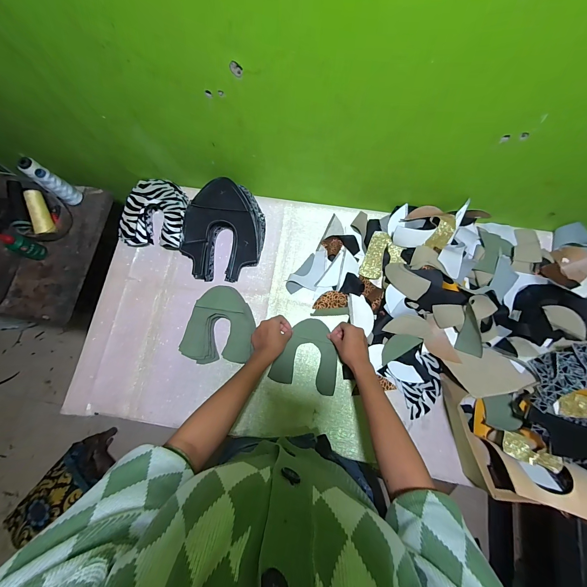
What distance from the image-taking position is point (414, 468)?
15.07 inches

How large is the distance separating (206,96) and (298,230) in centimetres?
34.7

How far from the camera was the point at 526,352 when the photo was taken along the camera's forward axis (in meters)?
0.57

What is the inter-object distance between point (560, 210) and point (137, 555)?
0.91 meters

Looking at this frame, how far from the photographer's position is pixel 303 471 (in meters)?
0.32

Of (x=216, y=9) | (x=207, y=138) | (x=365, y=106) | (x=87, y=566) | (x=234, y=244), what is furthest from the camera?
(x=234, y=244)

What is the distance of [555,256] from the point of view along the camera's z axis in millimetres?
654

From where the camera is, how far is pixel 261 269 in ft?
2.34

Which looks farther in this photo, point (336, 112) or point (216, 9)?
point (336, 112)

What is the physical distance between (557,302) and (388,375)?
0.40m

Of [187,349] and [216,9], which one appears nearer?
[216,9]

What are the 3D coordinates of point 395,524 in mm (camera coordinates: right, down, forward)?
(124, 281, 336)

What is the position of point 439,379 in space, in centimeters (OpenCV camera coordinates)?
(33.1, 19.5, 62.6)

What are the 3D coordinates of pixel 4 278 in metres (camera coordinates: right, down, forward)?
(-0.752, -0.040, 0.719)

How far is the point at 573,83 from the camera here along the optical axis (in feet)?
1.23

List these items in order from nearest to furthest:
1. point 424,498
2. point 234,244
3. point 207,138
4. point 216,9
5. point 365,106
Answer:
1. point 424,498
2. point 216,9
3. point 365,106
4. point 207,138
5. point 234,244

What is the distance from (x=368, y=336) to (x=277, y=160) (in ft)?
1.49

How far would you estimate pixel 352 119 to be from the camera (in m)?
0.50

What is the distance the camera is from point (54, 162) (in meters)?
0.77

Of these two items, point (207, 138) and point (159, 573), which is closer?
point (159, 573)

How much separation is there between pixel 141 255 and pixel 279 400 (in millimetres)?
513

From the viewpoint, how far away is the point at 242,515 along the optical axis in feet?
0.78

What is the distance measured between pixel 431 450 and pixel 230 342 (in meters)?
0.50
